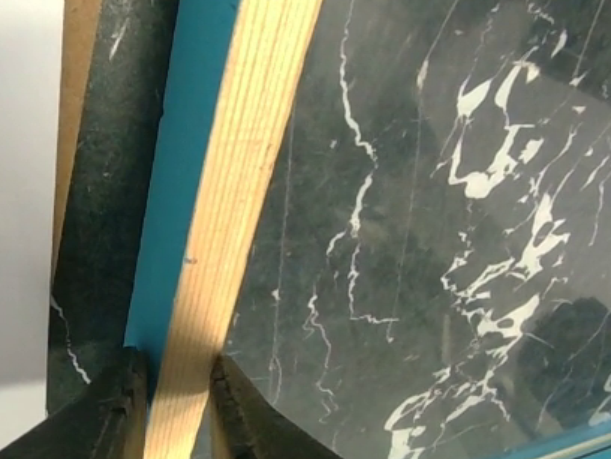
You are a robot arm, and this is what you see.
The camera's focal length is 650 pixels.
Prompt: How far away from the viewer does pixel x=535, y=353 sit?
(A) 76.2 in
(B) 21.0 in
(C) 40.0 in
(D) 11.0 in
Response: (D)

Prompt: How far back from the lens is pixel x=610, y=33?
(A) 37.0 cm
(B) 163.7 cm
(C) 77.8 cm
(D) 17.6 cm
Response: (D)

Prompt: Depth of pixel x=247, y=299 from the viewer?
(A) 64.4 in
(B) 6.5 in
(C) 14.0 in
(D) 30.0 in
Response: (B)

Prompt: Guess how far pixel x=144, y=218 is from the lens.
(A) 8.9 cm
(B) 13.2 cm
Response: (B)

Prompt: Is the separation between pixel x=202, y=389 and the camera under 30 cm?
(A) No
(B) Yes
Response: (B)

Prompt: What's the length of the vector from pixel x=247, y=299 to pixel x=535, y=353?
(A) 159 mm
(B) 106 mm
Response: (A)

